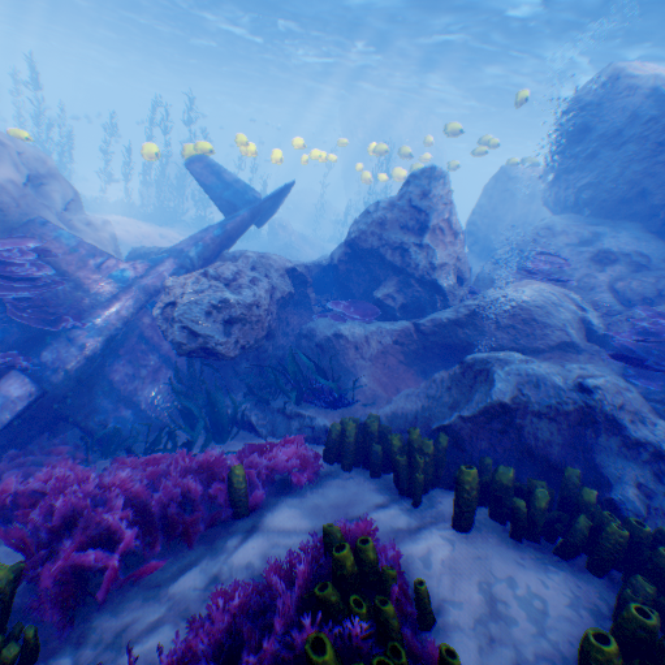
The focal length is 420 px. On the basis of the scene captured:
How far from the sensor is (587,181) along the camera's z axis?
403 inches

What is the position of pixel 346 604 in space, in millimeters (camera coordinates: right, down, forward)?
(75, 1695, 2783)

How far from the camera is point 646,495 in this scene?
14.9ft

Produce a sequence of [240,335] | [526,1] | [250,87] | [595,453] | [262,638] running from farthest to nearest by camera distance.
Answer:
[250,87]
[526,1]
[240,335]
[595,453]
[262,638]

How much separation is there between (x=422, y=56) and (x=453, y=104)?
11.1 meters

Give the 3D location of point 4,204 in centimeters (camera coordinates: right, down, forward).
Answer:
(-689, -268, 805)

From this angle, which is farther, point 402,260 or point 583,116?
point 583,116

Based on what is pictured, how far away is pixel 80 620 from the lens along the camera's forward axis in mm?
3177

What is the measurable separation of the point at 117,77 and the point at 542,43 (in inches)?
2031

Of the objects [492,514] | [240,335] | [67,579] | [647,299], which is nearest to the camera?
[67,579]

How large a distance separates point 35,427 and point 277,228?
71.9 feet

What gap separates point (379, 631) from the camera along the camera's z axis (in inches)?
103

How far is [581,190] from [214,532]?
11.0 meters

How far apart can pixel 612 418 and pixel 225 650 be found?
173 inches

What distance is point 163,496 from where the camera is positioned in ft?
13.7

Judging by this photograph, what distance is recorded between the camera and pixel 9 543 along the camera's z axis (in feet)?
11.8

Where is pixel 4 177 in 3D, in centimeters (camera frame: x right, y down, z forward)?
(-704, -333, 818)

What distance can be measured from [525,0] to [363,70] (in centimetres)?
1491

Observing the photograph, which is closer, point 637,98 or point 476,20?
point 637,98

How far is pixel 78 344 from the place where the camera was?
714 centimetres

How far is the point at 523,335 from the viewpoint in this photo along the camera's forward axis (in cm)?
717

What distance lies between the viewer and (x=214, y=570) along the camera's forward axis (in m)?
3.74
